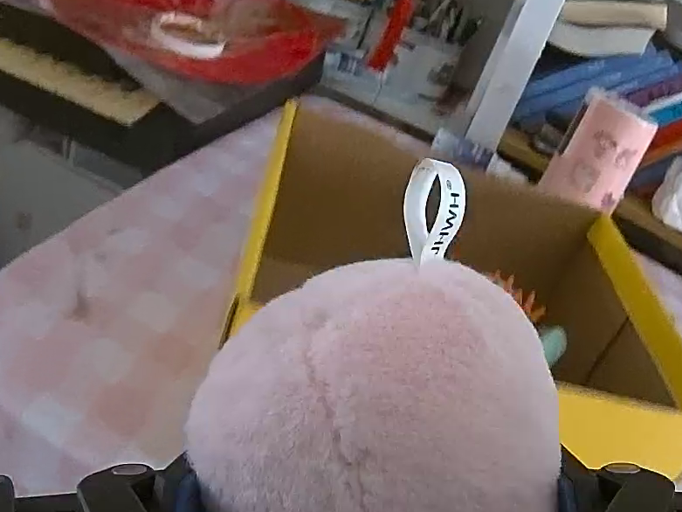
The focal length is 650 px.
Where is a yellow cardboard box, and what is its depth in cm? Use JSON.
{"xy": [345, 180], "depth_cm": 44.0}
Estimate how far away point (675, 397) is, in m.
0.327
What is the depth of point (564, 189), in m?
0.663
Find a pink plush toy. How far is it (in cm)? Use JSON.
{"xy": [375, 448], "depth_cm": 10.3}
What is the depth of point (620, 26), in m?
0.718
